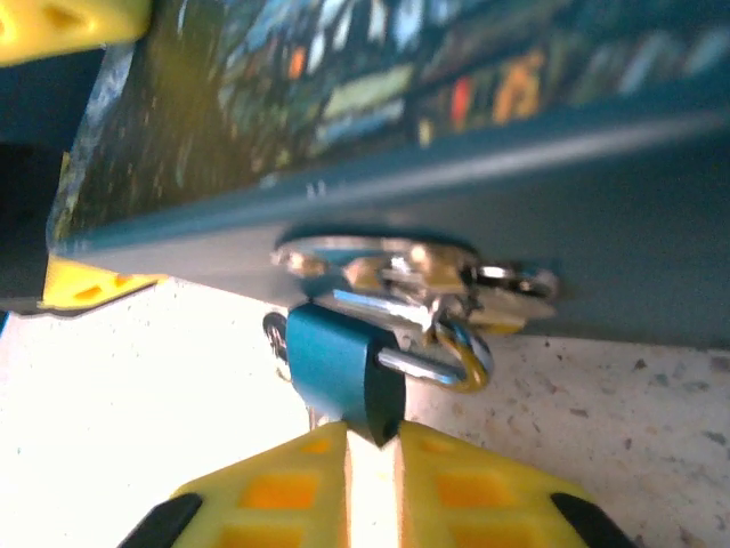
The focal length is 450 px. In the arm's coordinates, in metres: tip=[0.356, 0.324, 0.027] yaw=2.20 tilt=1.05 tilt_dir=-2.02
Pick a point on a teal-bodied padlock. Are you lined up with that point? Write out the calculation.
Teal-bodied padlock: pixel (338, 361)
Spot straight below the gripper: (373, 444)
Offset right in the image ≈ 0.005 m (measured parallel to the ground, though from here the point appears left of the landing spot)
Offset up in the image ≈ 0.014 m
Image right, in the arm's axes = (cos(yaw), sin(yaw)) = (cos(2.20), sin(2.20)) = (-0.589, 0.808)
Image up, in the arm's axes = (-sin(yaw), cos(yaw)) = (-0.808, -0.589)
Move = offset right * image right + offset up * image up = 0.005 * (-0.589, 0.808) + 0.014 * (-0.808, -0.589) = (-0.014, -0.004) m
New position = tip + move = (0.356, 0.324) + (-0.014, -0.004) = (0.342, 0.320) m
Distance to move = sqrt((-0.014)^2 + (-0.004)^2) = 0.015 m
Lined up (within 0.02 m)? 0.015 < 0.02, so yes
